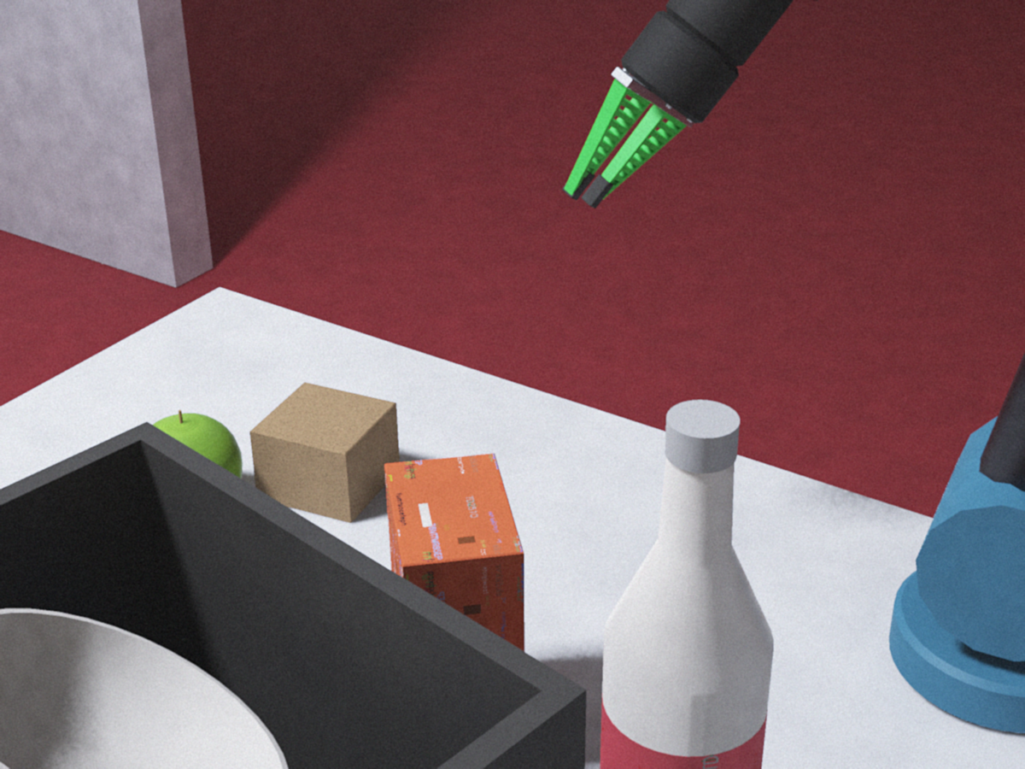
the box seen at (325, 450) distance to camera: 104.6 cm.
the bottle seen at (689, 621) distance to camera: 63.7 cm.
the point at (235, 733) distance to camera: 67.1 cm.
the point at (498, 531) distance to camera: 79.3 cm.
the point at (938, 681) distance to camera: 88.8 cm.
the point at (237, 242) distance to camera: 310.7 cm.
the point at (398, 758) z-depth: 69.5 cm.
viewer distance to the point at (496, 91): 390.2 cm.
